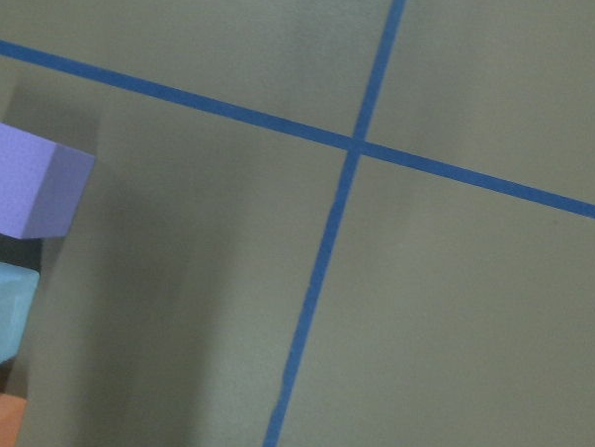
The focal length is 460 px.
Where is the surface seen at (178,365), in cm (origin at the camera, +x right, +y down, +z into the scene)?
(-8.6, 10.2, 33.0)

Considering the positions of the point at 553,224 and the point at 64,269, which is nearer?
the point at 64,269

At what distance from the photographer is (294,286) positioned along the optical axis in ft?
1.096

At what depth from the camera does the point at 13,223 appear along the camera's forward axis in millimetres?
262

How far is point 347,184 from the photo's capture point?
335 mm

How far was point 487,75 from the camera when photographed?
0.340 meters

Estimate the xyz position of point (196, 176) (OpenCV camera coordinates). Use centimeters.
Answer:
(-7.3, -3.4, 32.8)

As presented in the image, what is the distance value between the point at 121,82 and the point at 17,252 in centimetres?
14.0

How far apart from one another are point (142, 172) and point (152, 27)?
0.341 ft

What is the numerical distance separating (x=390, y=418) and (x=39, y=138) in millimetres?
303

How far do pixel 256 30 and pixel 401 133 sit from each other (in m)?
0.130

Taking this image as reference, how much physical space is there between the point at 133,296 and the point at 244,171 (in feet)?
0.391

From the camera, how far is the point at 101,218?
0.324m

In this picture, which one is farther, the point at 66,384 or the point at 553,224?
the point at 553,224

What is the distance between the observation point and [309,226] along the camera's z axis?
334 mm

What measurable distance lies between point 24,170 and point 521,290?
0.347 metres

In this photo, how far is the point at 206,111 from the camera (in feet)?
1.075

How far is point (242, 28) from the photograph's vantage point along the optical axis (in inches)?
12.92

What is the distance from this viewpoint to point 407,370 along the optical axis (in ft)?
1.119

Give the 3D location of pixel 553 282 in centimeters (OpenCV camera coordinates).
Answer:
(19.6, 4.5, 34.7)
